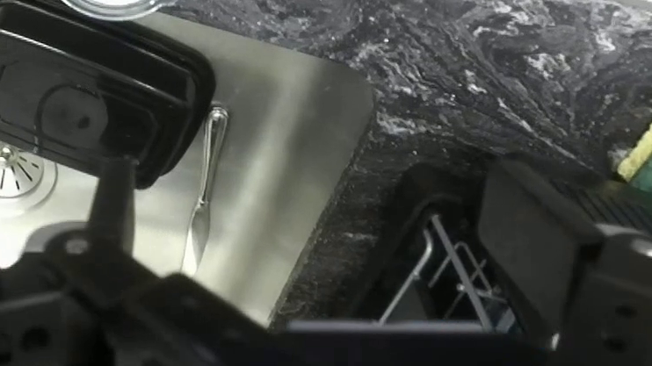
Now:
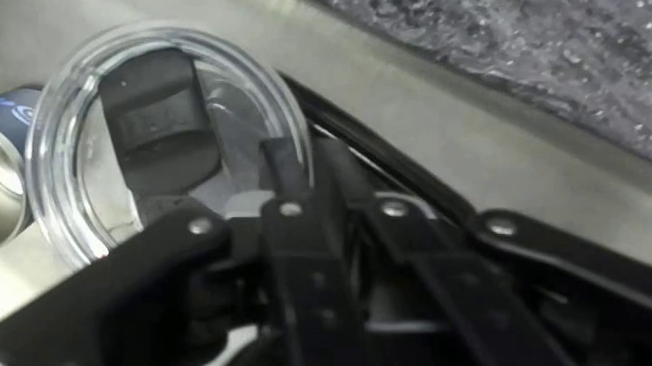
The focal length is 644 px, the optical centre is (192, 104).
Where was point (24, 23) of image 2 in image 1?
out of view
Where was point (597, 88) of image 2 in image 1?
[197, 6]
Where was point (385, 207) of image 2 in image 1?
on the gripper
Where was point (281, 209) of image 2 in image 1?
on the gripper
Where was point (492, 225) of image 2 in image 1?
on the gripper
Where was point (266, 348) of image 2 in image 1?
on the gripper
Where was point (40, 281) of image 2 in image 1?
out of view
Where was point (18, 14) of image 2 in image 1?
out of view
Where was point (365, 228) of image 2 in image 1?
on the gripper
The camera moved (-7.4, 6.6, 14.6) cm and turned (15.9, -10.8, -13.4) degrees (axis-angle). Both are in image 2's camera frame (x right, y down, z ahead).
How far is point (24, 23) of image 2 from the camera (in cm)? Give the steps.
In image 1: out of view, so can't triangulate
Depth ≈ 48.3 cm
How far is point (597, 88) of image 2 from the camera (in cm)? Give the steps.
In image 1: (197, 6)
Lens distortion: small
With the camera's turn undone = (197, 6) rotated by (-15.9, 10.8, 13.4) degrees = (322, 203)
Disparity in x = 322 - 597 = -275 px
Pixels from centre = 322 - 192 = 130 px
Depth = (focal length × move right - pixels from centre × move ahead) / disparity = (644 × (-7.4) - 130 × 14.6) / (-275) = (-4765.6 - 1898) / (-275) = -6663.6 / (-275) = 24.2 cm
